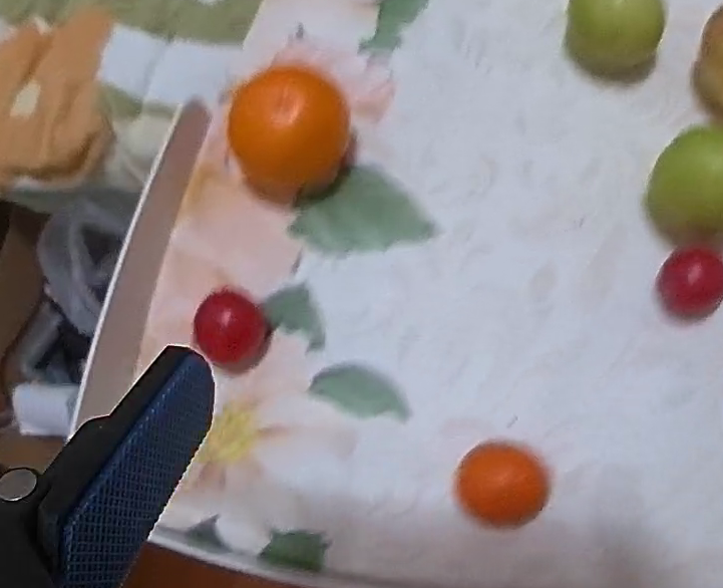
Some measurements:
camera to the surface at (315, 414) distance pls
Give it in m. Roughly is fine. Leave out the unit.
0.26
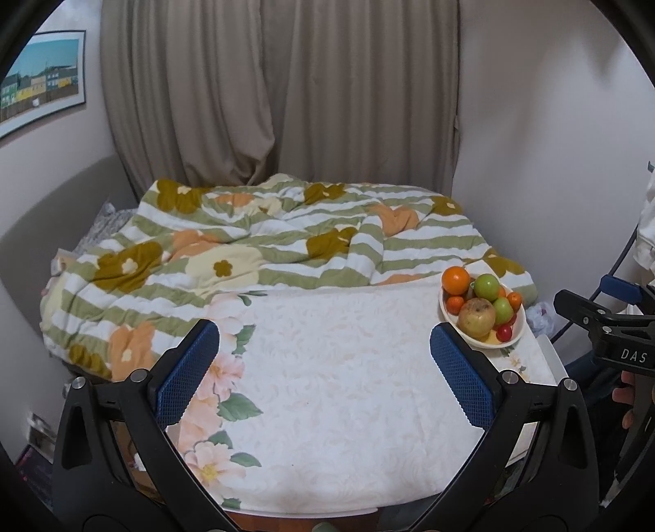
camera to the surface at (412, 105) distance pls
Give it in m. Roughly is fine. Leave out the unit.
1.28
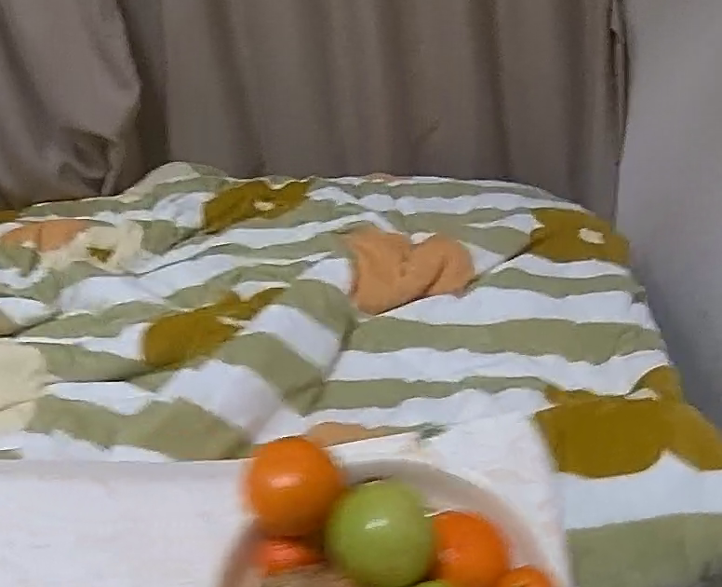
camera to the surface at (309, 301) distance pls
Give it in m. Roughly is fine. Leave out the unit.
0.81
